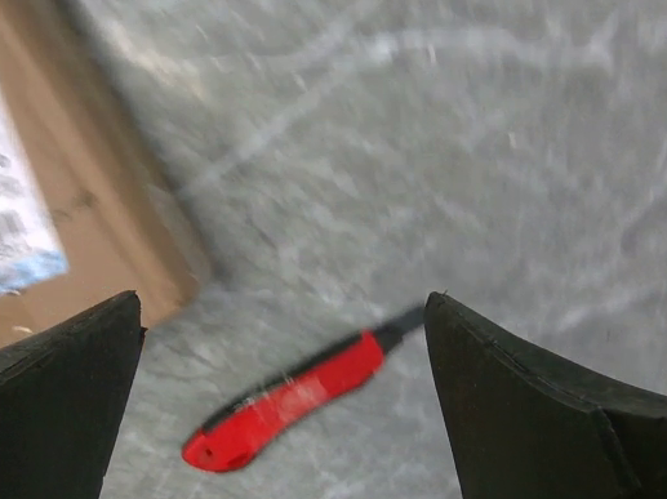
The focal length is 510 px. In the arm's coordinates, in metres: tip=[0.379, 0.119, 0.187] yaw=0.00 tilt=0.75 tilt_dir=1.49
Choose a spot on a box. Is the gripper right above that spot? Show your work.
Box: at (27, 209)
Going straight down, the gripper lands at: (276, 235)
Gap right in the image ≈ -0.107 m
Gap up in the image ≈ 0.024 m
Image right, in the arm's axes = (cos(yaw), sin(yaw)) = (cos(0.00), sin(0.00)) = (1.000, 0.000)
Image up, in the arm's axes = (-sin(yaw), cos(yaw)) = (0.000, 1.000)
Move = gap right × image right + gap up × image up = -0.107 × (1.000, 0.000) + 0.024 × (0.000, 1.000) = (-0.107, 0.024) m
Target = tip + move = (0.379, 0.119) + (-0.107, 0.024) = (0.272, 0.143) m
Distance to move = √((-0.107)² + 0.024²) = 0.110 m
Lined up (within 0.02 m)? 0.110 ≥ 0.02, so no
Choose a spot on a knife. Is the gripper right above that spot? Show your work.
Knife: at (240, 428)
Going straight down, the gripper lands at: (276, 235)
Gap right in the image ≈ -0.024 m
Gap up in the image ≈ -0.120 m
Image right, in the arm's axes = (cos(yaw), sin(yaw)) = (cos(0.00), sin(0.00)) = (1.000, 0.000)
Image up, in the arm's axes = (-sin(yaw), cos(yaw)) = (0.000, 1.000)
Move = gap right × image right + gap up × image up = -0.024 × (1.000, 0.000) + (-0.120) × (0.000, 1.000) = (-0.024, -0.120) m
Target = tip + move = (0.379, 0.119) + (-0.024, -0.120) = (0.355, -0.001) m
Distance to move = √((-0.024)² + (-0.120)²) = 0.122 m
Lined up (within 0.02 m)? 0.122 ≥ 0.02, so no
